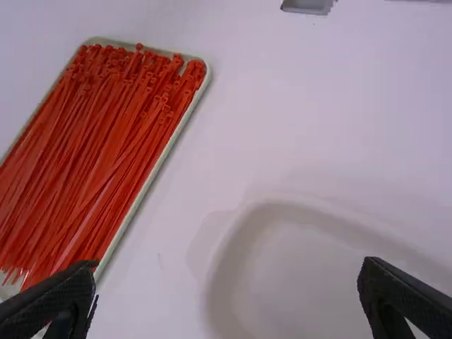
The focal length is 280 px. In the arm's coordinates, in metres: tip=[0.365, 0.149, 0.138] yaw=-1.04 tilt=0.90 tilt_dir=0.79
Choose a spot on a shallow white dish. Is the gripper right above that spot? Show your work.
Shallow white dish: pixel (304, 268)
Where the gripper would land: (287, 284)
Error right in the image ~ 0.015 m
Error up in the image ~ 0.012 m
Image right, in the arm's axes = (cos(yaw), sin(yaw)) = (cos(-1.04), sin(-1.04)) = (0.506, -0.862)
Image up, in the arm's axes = (-sin(yaw), cos(yaw)) = (0.862, 0.506)
Move = error right * image right + error up * image up = 0.015 * (0.506, -0.862) + 0.012 * (0.862, 0.506) = (0.018, -0.007) m
Goal = tip + move = (0.365, 0.149) + (0.018, -0.007) = (0.383, 0.142) m
Length of the move = sqrt(0.018**2 + (-0.007)**2) = 0.019 m
Lined up (within 0.02 m)? 0.019 < 0.02, so yes
